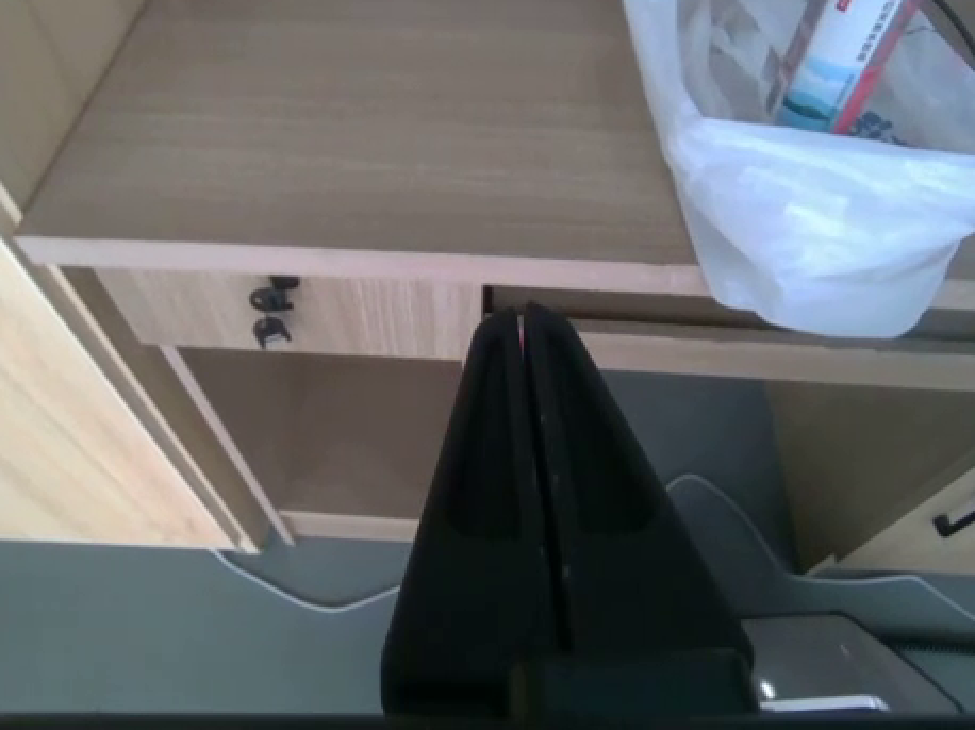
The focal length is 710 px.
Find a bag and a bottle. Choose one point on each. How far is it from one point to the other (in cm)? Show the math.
Bag: at (831, 218), depth ≈ 38.2 cm
Bottle: at (822, 47), depth ≈ 41.7 cm
Difference across the image ≈ 11.0 cm
Depth difference = 41.7 − 38.2 = 3.5 cm
Straight-line distance = √(difference across the image² + depth difference²) = √(11.0² + 3.5²) = 11.5 cm
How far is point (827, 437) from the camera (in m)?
0.98
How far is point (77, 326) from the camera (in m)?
0.57
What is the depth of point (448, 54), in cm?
59.3
